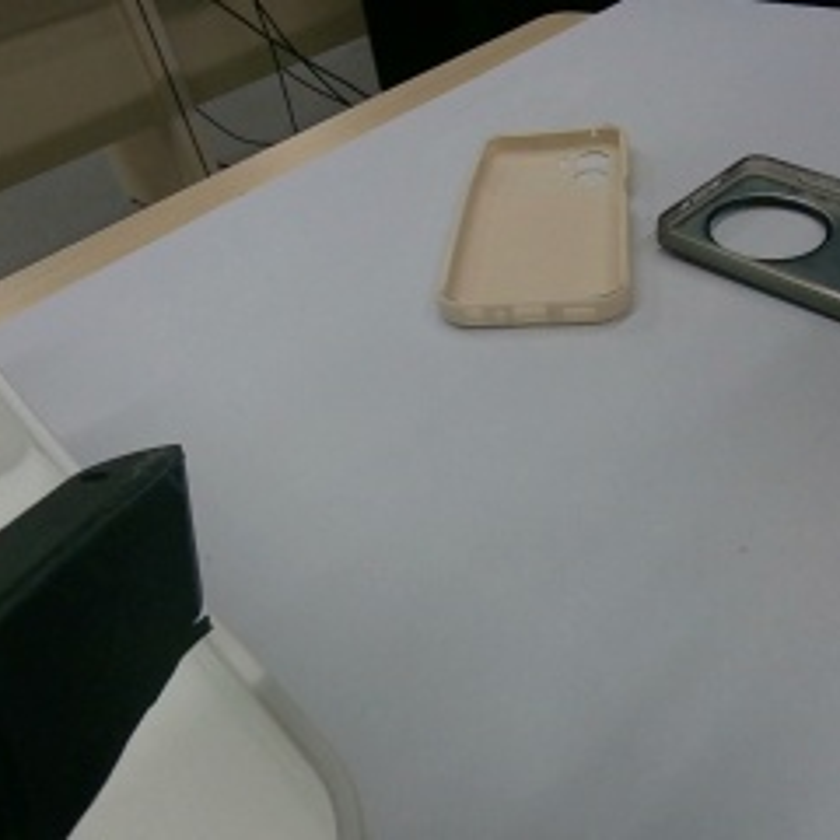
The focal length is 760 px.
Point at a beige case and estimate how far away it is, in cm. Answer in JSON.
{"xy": [540, 253], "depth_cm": 36.0}
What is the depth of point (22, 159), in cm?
146.6
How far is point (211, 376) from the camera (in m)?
0.326
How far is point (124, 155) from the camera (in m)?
1.956
